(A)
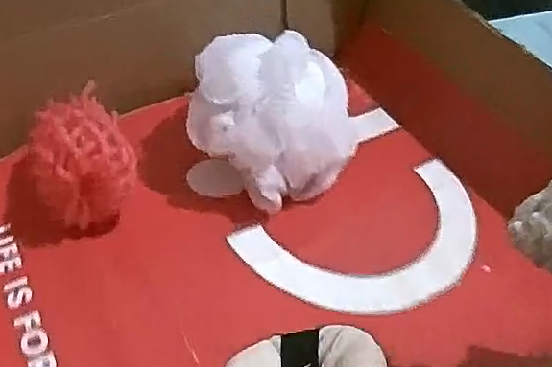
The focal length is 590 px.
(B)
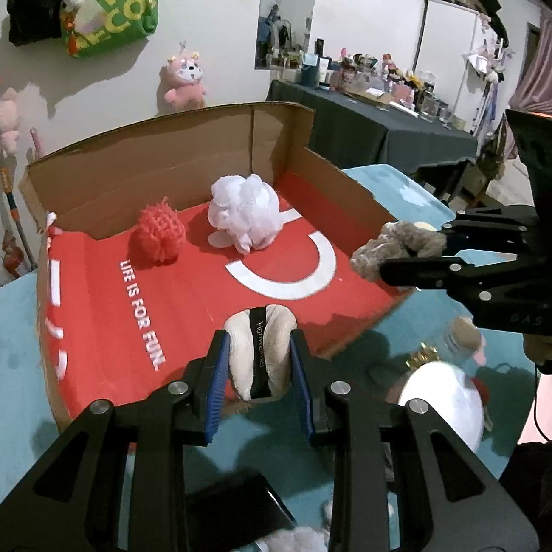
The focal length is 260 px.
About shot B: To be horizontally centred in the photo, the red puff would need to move right.
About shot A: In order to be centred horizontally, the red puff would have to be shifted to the right.
